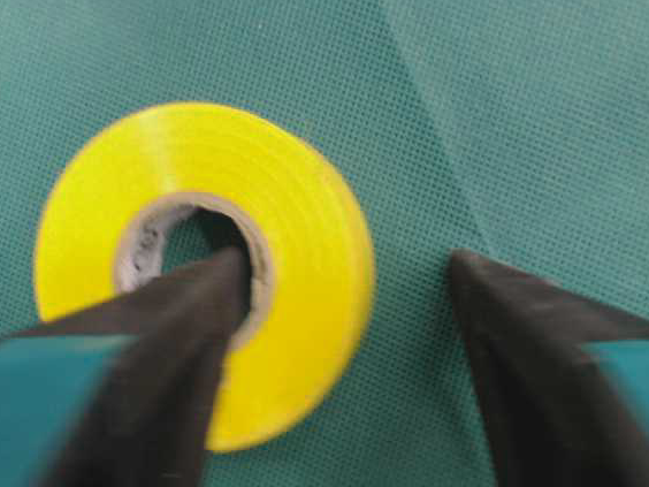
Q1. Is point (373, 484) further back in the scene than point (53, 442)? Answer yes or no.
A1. yes

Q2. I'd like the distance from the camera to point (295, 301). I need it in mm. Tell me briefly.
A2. Somewhere near 146 mm.

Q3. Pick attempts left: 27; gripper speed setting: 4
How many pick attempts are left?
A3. 27 attempts

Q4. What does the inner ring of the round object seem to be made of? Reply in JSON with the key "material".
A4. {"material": "cardboard"}

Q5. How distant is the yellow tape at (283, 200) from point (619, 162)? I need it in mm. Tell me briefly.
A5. Best guess: 72 mm.

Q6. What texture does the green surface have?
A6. a fine woven or dimpled grid

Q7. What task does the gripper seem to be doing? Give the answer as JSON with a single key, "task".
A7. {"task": "picking up or placing a roll of tape"}

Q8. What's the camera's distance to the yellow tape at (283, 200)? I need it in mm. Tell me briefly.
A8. That's 146 mm.

